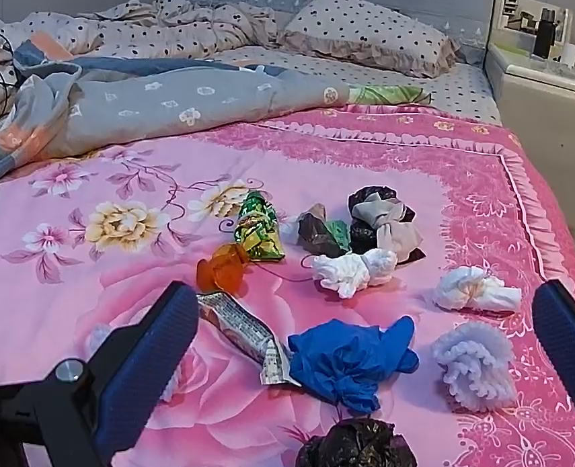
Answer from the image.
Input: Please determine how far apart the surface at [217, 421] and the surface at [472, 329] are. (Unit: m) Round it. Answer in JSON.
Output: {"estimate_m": 0.19}
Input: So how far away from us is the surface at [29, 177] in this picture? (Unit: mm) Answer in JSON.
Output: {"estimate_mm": 545}
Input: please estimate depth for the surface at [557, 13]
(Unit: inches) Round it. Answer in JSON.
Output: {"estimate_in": 64}
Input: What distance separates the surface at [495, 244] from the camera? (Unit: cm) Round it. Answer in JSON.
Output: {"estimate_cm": 47}
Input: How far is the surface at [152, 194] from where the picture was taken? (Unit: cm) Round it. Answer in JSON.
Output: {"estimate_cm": 56}
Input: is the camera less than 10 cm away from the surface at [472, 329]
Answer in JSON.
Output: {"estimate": false}
